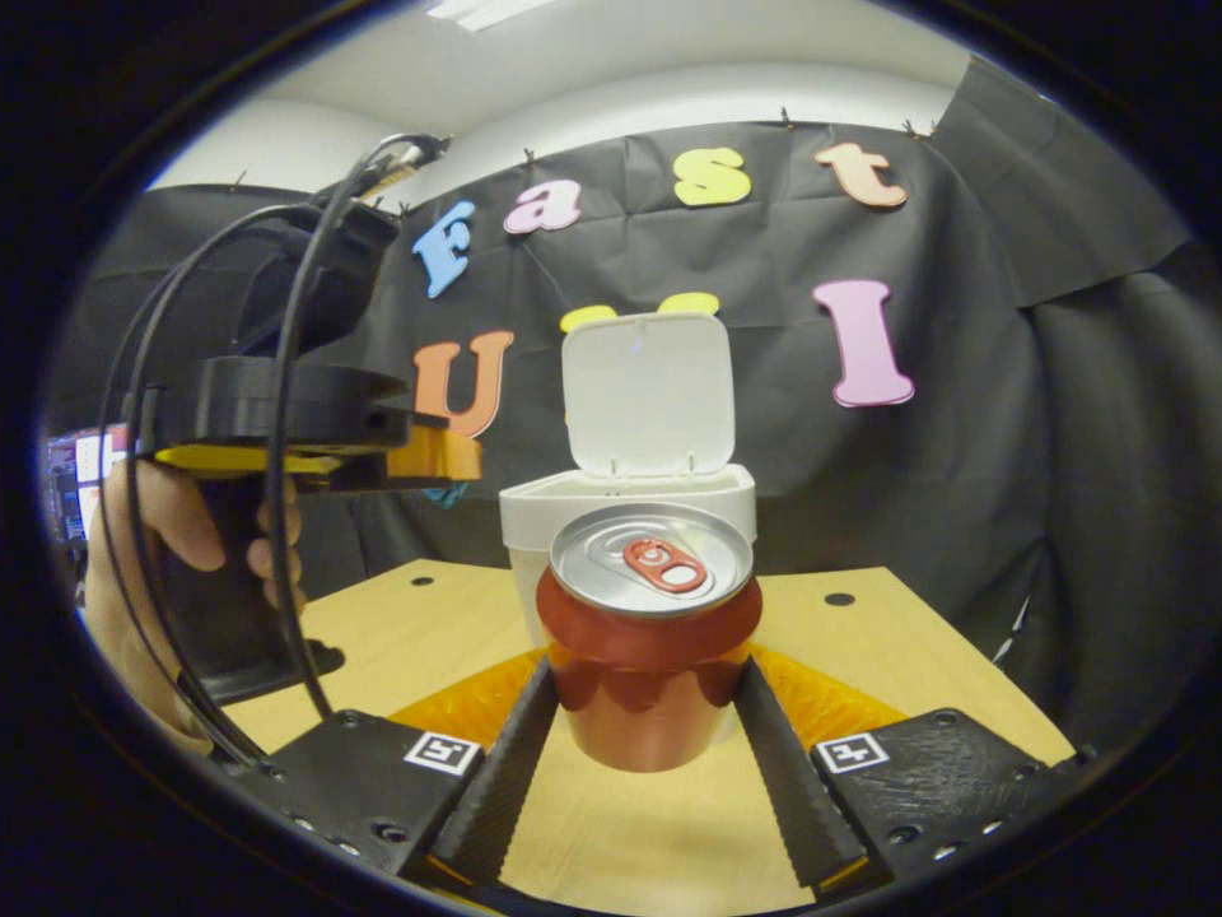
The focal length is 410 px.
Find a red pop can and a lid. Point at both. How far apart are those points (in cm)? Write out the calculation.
Red pop can: at (648, 587), depth ≈ 9.5 cm
Lid: at (648, 383), depth ≈ 43.6 cm
Gap across the image ≈ 14.1 cm
Depth gap = 43.6 − 9.5 = 34.1 cm
Distance = √(gap across the image² + depth gap²) = √(14.1² + 34.1²) = 36.9 cm
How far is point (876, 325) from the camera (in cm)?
66.3
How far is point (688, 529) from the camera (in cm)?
11.6
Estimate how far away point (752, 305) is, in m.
0.748
